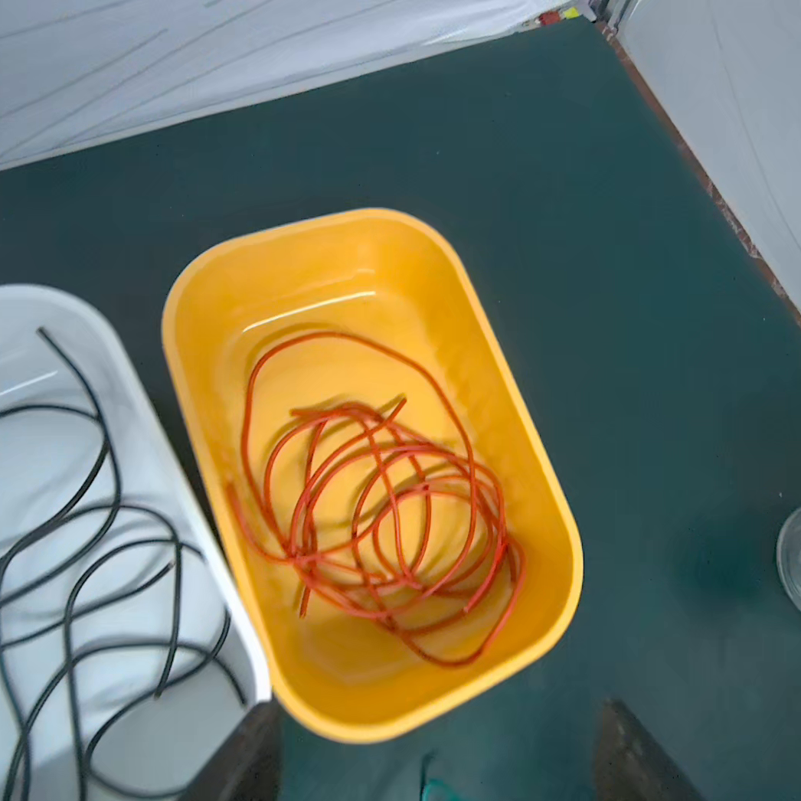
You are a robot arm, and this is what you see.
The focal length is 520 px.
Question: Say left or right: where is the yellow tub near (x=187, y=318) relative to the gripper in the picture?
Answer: left

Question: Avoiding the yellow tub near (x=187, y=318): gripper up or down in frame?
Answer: down

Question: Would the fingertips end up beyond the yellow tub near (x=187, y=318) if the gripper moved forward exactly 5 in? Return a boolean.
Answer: false

